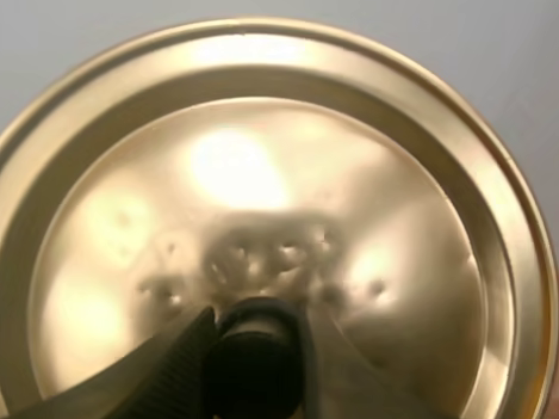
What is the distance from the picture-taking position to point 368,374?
0.270 feet

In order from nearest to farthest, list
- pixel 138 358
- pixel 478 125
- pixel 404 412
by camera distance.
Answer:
pixel 404 412 < pixel 138 358 < pixel 478 125

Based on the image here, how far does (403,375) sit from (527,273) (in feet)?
0.16

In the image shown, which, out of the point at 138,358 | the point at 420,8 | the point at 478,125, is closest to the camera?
the point at 138,358

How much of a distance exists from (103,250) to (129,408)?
7.3 centimetres

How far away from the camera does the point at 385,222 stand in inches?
5.36

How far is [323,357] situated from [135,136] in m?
0.09

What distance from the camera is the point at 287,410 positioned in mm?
112

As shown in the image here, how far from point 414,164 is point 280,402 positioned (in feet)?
0.25

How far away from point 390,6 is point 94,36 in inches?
7.73

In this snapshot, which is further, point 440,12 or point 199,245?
point 440,12

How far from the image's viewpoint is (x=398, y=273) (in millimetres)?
137

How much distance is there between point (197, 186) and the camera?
13.7 centimetres

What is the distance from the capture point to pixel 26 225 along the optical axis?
0.14 meters

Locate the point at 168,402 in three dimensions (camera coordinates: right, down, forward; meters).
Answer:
(-0.021, 0.038, 0.091)

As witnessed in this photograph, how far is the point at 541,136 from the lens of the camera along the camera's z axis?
44.0 centimetres

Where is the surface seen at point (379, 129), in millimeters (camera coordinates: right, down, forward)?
(29, -23, 135)

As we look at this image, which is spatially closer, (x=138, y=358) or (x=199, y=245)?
(x=138, y=358)

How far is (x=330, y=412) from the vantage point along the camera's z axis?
65 mm

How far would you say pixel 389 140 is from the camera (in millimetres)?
135

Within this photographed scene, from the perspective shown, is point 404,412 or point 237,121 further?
point 237,121

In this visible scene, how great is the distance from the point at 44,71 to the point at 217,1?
107 millimetres

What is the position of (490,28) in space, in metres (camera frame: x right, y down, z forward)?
(0.169, -0.146, 0.362)
